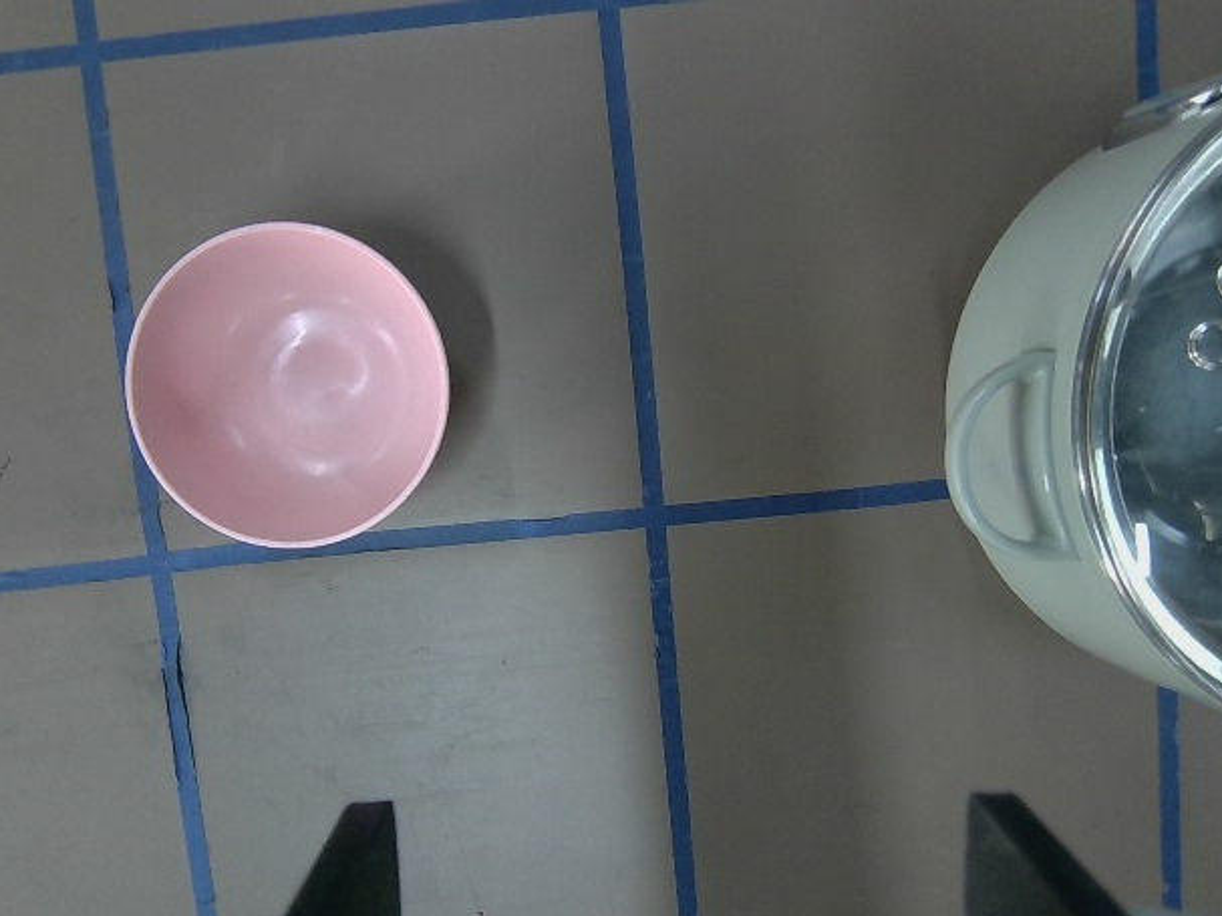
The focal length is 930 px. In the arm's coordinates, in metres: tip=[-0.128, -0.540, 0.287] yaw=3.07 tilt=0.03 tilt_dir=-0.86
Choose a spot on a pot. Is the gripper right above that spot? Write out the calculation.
Pot: pixel (1094, 363)
Where the gripper would land: (640, 555)
Error right in the picture ≈ 0.145 m
Error up in the picture ≈ 0.084 m
Picture right, in the arm's axes = (cos(yaw), sin(yaw)) = (cos(3.07), sin(3.07)) = (-0.997, 0.072)
Picture up, in the arm's axes = (-sin(yaw), cos(yaw)) = (-0.072, -0.997)
Move = error right · picture right + error up · picture up = 0.145 · (-0.997, 0.072) + 0.084 · (-0.072, -0.997) = (-0.151, -0.073) m
Goal = tip + move = (-0.128, -0.540) + (-0.151, -0.073) = (-0.279, -0.613) m
Distance to move = √((-0.151)² + (-0.073)²) = 0.168 m
Lined up (within 0.02 m)? 0.168 ≥ 0.02, so no
